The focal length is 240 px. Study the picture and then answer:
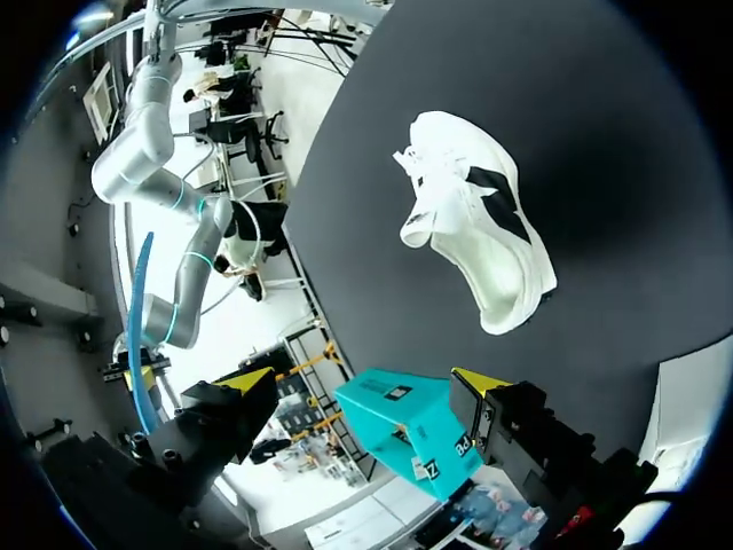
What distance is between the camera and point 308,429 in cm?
237.7

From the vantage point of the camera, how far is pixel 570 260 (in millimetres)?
213

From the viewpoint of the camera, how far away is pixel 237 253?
2024 mm

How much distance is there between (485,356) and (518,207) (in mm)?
267

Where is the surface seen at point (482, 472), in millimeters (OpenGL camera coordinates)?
(314, -507, -431)

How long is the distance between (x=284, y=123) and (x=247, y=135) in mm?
490

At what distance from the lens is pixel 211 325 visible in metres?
2.598

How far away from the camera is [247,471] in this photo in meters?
2.310

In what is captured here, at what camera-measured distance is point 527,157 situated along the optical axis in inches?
8.43

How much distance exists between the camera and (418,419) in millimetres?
394

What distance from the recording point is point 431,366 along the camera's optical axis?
1.682ft

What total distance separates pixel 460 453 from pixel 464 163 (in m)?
0.565

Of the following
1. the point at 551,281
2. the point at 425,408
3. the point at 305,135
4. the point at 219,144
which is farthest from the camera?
the point at 219,144

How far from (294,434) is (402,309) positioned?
104.67 inches

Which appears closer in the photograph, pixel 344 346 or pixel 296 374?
pixel 344 346

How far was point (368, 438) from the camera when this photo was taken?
2.380 feet

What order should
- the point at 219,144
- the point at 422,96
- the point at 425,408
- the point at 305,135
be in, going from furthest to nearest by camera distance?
the point at 219,144
the point at 305,135
the point at 425,408
the point at 422,96

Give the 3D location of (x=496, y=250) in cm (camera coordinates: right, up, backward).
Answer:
(16.0, 3.7, -26.1)

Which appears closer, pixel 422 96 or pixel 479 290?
pixel 479 290

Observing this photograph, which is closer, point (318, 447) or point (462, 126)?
point (462, 126)

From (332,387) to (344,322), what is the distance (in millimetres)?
2527

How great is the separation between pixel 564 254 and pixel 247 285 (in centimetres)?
288.3

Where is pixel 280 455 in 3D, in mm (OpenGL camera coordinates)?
(-1161, -2408, -2563)
